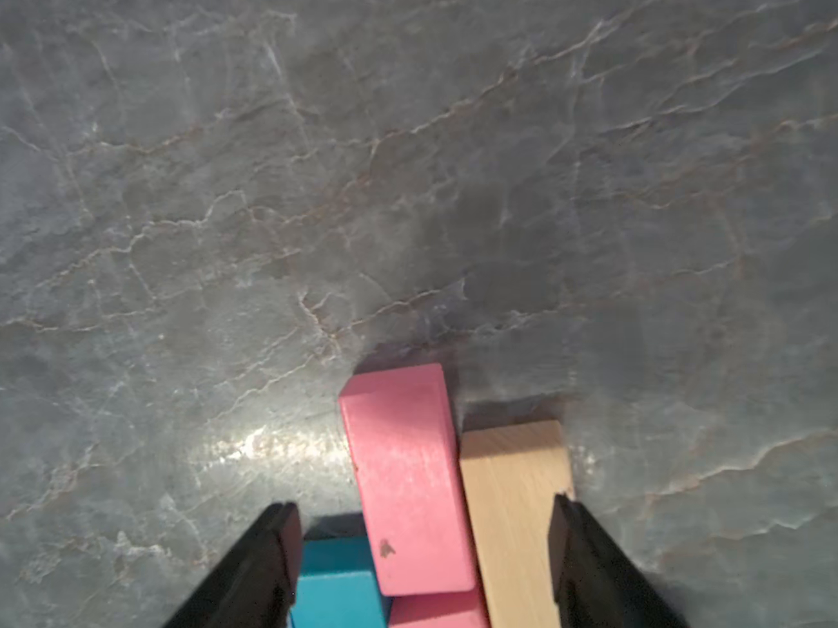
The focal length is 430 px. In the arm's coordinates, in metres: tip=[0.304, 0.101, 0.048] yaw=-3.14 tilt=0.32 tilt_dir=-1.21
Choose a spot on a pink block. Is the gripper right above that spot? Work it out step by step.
Pink block: pixel (405, 478)
Spot straight below the gripper: (432, 465)
Gap right in the picture ≈ -0.008 m
Gap up in the picture ≈ -0.005 m
Picture right, in the arm's axes = (cos(yaw), sin(yaw)) = (cos(-3.14), sin(-3.14)) = (-1.000, -0.002)
Picture up, in the arm's axes = (-sin(yaw), cos(yaw)) = (0.002, -1.000)
Move = gap right × picture right + gap up × picture up = -0.008 × (-1.000, -0.002) + (-0.005) × (0.002, -1.000) = (0.008, 0.005) m
Target = tip + move = (0.304, 0.101) + (0.008, 0.005) = (0.312, 0.106) m
Length of the move = √(0.008² + 0.005²) = 0.009 m
Lined up (within 0.02 m)? 0.009 < 0.02, so yes
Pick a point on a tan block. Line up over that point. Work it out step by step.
Tan block: pixel (518, 526)
Spot straight below the gripper: (432, 465)
Gap right in the picture ≈ 0.024 m
Gap up in the picture ≈ -0.016 m
Picture right, in the arm's axes = (cos(yaw), sin(yaw)) = (cos(-3.14), sin(-3.14)) = (-1.000, -0.002)
Picture up, in the arm's axes = (-sin(yaw), cos(yaw)) = (0.002, -1.000)
Move = gap right × picture right + gap up × picture up = 0.024 × (-1.000, -0.002) + (-0.016) × (0.002, -1.000) = (-0.024, 0.016) m
Target = tip + move = (0.304, 0.101) + (-0.024, 0.016) = (0.280, 0.117) m
Length of the move = √((-0.024)² + 0.016²) = 0.029 m
Already lined up (within 0.02 m)? 0.029 ≥ 0.02, so no
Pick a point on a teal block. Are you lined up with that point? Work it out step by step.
Teal block: pixel (340, 605)
Spot straight below the gripper: (432, 465)
Gap right in the picture ≈ -0.029 m
Gap up in the picture ≈ -0.048 m
Picture right, in the arm's axes = (cos(yaw), sin(yaw)) = (cos(-3.14), sin(-3.14)) = (-1.000, -0.002)
Picture up, in the arm's axes = (-sin(yaw), cos(yaw)) = (0.002, -1.000)
Move = gap right × picture right + gap up × picture up = -0.029 × (-1.000, -0.002) + (-0.048) × (0.002, -1.000) = (0.029, 0.048) m
Target = tip + move = (0.304, 0.101) + (0.029, 0.048) = (0.333, 0.149) m
Length of the move = √(0.029² + 0.048²) = 0.056 m
Lined up (within 0.02 m)? 0.056 ≥ 0.02, so no
